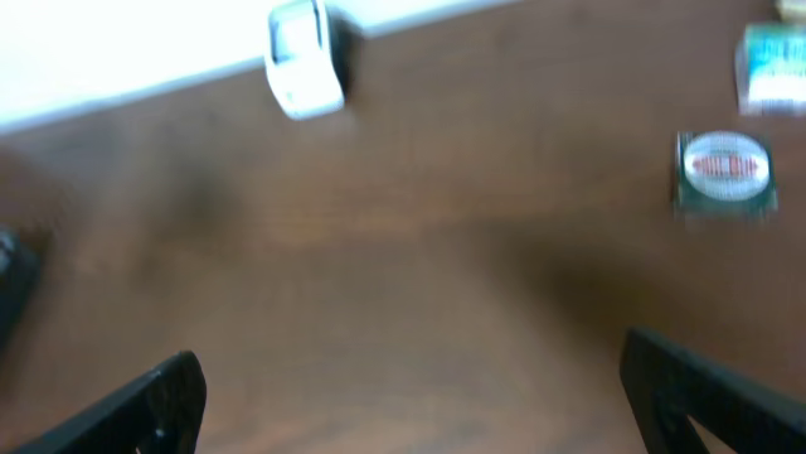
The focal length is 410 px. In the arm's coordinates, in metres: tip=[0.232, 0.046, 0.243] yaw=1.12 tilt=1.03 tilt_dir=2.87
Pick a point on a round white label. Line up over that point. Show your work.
Round white label: at (726, 162)
Spot straight below the gripper: below the picture
Gap right in the picture ~ 0.212 m
Gap up in the picture ~ 0.205 m
Picture right, in the arm's axes = (cos(yaw), sin(yaw)) = (cos(1.12), sin(1.12)) = (0.436, 0.900)
Picture up, in the arm's axes = (-sin(yaw), cos(yaw)) = (-0.900, 0.436)
Move = gap right * picture right + gap up * picture up = 0.212 * (0.436, 0.900) + 0.205 * (-0.900, 0.436) = (-0.092, 0.280) m
Goal = tip + move = (0.232, 0.046) + (-0.092, 0.280) = (0.140, 0.326) m
Distance to move = sqrt((-0.092)**2 + 0.280**2) = 0.295 m
Lined up before moving (within 0.02 m)? 0.295 >= 0.02, so no
